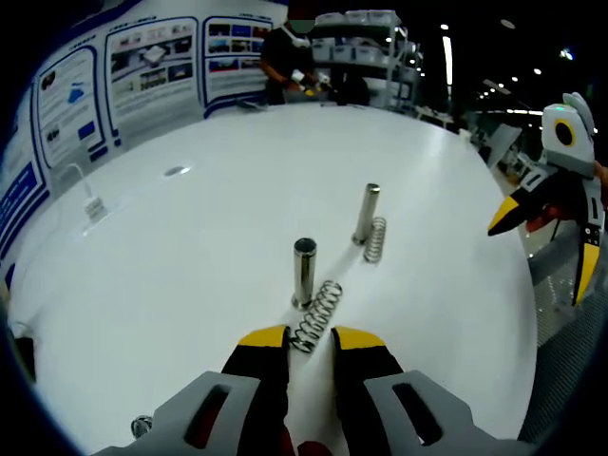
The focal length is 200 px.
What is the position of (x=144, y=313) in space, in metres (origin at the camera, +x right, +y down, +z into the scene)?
(-0.131, 0.065, 0.114)

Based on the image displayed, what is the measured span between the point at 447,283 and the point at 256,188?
24.4cm

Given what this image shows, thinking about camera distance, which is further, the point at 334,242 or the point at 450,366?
the point at 334,242

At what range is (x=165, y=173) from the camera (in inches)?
11.98

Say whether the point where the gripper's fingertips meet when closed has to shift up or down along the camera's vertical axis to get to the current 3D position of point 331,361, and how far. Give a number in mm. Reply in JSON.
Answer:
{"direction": "down", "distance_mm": 21}

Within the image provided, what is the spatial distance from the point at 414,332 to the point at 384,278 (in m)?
0.05

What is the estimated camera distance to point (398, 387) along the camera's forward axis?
0.05 m

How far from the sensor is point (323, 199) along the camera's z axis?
238 mm

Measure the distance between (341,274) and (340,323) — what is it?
0.04 meters

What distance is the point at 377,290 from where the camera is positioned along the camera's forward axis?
0.480 feet

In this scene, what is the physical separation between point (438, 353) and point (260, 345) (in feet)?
0.40

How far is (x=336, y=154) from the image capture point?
36.3 centimetres

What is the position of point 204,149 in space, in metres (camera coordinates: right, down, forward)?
(-0.236, -0.192, 0.393)

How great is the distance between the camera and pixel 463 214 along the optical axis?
235mm

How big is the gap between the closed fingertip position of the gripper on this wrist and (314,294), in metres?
0.03

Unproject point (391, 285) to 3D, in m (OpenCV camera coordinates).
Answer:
(0.068, 0.042, 0.149)

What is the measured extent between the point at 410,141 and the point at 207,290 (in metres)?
0.66

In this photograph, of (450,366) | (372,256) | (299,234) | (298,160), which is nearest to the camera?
(450,366)

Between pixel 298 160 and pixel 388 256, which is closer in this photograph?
pixel 388 256

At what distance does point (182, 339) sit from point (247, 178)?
22.9 centimetres

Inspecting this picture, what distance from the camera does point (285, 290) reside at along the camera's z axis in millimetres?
145

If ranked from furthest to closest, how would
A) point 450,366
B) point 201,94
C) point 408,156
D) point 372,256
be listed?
point 201,94
point 408,156
point 372,256
point 450,366

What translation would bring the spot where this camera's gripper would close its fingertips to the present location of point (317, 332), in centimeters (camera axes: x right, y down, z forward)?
(0.3, 0.6, 0.4)

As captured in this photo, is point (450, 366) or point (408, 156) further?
point (408, 156)

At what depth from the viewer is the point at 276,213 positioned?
21.5 cm

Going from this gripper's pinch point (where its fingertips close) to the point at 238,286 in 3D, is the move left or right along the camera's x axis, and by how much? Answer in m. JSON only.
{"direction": "left", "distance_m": 0.056}

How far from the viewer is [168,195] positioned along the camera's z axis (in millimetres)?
243
